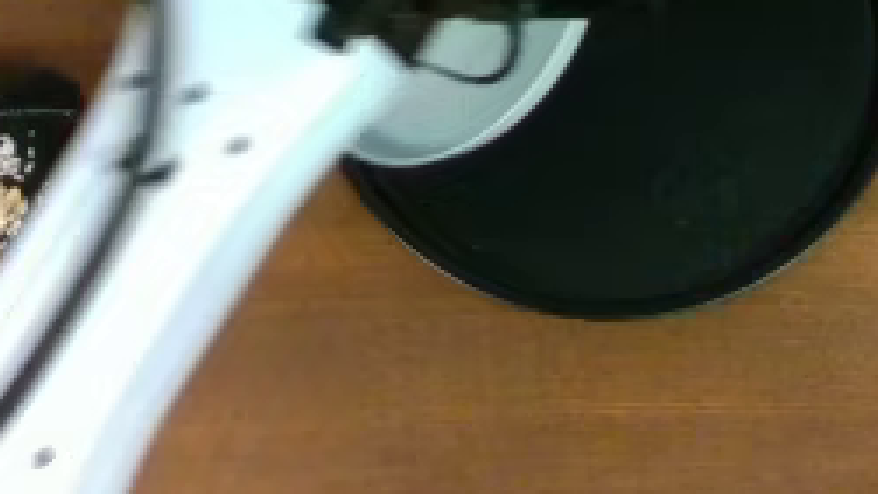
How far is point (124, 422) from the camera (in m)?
0.414
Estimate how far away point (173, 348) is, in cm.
42.1
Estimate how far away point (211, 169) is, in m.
0.408
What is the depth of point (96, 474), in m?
0.410
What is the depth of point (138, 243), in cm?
40.4
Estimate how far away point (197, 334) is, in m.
0.434
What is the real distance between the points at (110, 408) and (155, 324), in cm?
2.4
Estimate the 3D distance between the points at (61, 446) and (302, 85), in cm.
10.7
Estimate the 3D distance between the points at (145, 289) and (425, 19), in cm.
10.7
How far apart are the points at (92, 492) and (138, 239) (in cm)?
6.8
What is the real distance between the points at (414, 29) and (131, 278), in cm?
10.2
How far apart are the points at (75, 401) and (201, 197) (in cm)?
5.8
